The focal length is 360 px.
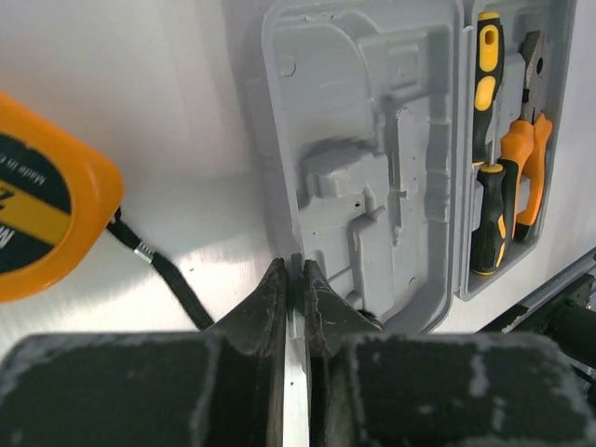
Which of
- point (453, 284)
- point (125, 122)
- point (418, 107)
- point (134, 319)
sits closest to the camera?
point (125, 122)

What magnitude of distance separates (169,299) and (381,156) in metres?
0.12

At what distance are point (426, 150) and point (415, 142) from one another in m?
0.01

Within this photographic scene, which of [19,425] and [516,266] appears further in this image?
[516,266]

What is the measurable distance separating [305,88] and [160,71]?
2.39 inches

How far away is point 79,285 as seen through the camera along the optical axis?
0.13 metres

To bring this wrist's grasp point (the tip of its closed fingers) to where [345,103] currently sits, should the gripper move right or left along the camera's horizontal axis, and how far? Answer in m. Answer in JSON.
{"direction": "right", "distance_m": 0.024}

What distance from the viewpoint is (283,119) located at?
0.485 ft

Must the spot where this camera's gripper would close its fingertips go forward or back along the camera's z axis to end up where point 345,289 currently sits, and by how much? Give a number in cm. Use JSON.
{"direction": "forward", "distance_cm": 4.7}

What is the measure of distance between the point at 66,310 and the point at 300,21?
144mm

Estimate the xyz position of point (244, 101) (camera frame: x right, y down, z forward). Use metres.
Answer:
(-0.023, -0.051, 0.151)

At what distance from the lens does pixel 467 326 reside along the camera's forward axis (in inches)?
13.06

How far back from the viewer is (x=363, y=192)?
0.594 ft

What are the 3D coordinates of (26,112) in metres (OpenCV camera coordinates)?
(-0.074, -0.030, 0.097)

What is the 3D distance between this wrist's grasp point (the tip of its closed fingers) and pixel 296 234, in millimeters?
16

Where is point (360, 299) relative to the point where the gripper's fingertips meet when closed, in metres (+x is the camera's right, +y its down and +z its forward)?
(0.036, 0.024, 0.054)

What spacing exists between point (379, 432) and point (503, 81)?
0.825ft

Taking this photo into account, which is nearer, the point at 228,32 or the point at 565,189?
the point at 228,32

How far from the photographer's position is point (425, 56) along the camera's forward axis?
19.2cm

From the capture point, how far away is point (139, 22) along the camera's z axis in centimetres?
12.2

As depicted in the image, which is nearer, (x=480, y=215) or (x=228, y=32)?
(x=228, y=32)

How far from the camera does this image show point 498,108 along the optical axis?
226mm

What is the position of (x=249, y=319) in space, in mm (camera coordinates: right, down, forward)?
(-12, 23, 86)

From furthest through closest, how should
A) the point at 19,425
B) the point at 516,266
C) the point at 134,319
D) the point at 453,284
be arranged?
the point at 516,266
the point at 453,284
the point at 134,319
the point at 19,425

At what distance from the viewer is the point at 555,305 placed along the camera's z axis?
1.412 feet

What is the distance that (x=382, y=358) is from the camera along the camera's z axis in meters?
0.03

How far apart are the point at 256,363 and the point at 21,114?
0.304ft
